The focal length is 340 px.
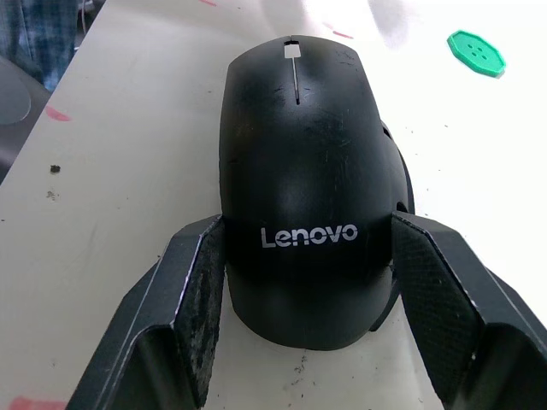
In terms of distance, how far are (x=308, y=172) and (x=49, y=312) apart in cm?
8.4

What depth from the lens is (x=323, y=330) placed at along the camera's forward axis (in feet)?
0.30

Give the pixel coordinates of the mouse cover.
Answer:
(299,183)

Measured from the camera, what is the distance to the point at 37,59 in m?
0.66

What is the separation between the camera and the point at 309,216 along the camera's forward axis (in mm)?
86

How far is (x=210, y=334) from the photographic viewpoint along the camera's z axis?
0.239 feet

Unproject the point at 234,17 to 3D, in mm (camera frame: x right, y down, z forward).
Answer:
(-23, -109, 198)

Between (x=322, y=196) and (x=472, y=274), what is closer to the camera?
(x=472, y=274)

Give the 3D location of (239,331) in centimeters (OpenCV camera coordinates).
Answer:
(-1.0, 4.0, 10.3)

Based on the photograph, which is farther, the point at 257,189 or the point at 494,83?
the point at 494,83

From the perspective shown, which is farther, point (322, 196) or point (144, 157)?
point (144, 157)

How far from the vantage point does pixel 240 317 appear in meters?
0.10

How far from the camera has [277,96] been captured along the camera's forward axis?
0.336ft

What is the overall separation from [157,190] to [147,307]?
75 millimetres

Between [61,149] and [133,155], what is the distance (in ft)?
0.09

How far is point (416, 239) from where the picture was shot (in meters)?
0.08

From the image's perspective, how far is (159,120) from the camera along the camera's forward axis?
5.67 inches

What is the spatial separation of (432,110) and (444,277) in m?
0.17
